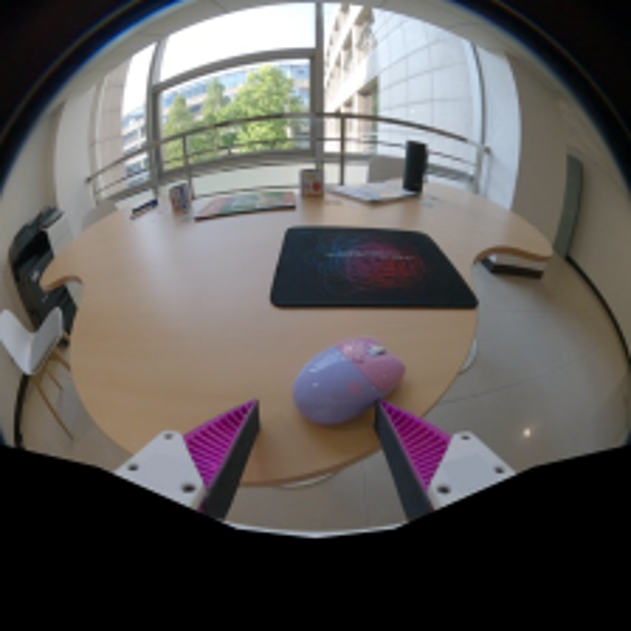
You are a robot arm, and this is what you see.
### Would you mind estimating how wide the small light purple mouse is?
About 2.1 inches.

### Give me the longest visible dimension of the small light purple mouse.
About 3.1 inches.

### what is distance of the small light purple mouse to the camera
About 6.9 inches.

